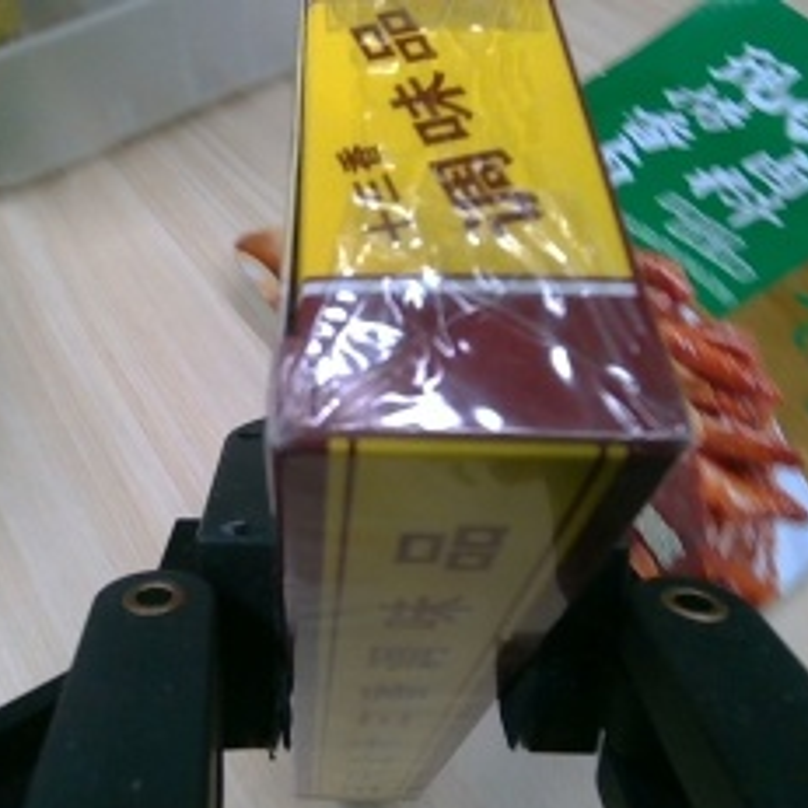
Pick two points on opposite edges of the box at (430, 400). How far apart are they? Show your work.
Physical span ≈ 2.5 cm
Opposite edges: (274, 400), (680, 400)
Span in the image = 680 - 274 = 406 px
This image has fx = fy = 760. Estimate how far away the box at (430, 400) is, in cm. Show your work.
Depth = focal length · physical span / span in the image = 760 · 2.5 / 406 = 4.7 cm
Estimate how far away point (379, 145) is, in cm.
5.9
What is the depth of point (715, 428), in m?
0.187
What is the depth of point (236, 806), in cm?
15.3
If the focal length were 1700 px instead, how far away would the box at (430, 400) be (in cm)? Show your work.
Depth = focal length · physical span / span in the image = 1700 · 2.5 / 406 = 10.5 cm
